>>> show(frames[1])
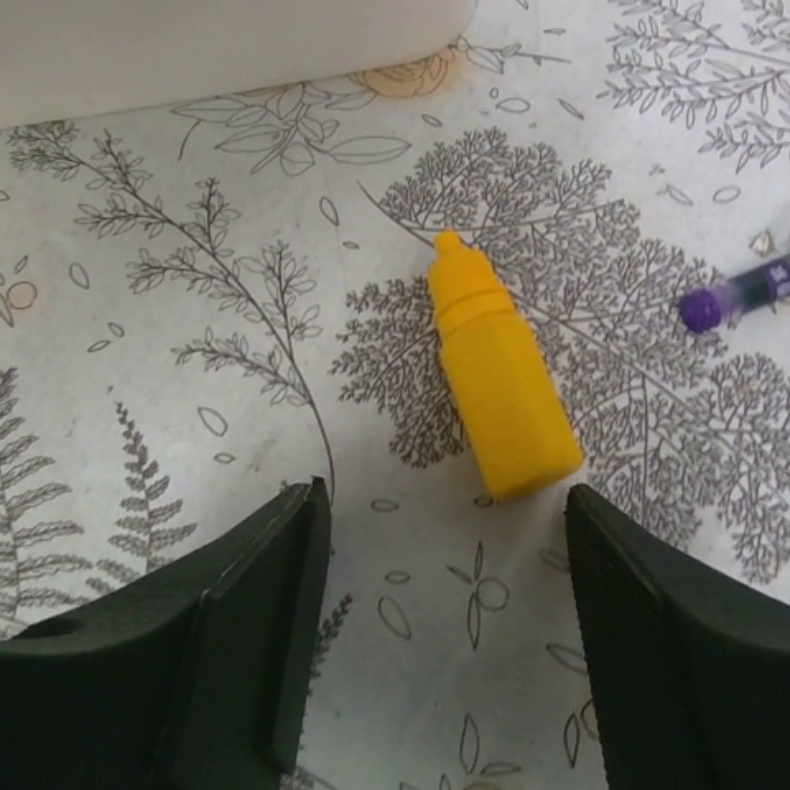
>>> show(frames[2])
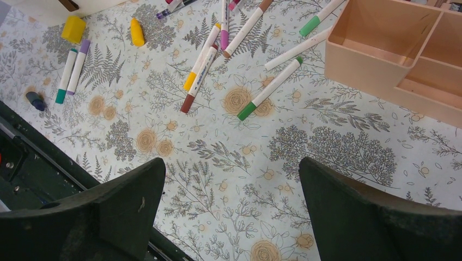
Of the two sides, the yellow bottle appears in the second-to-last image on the right.
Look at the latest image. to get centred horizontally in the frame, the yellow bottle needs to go right.
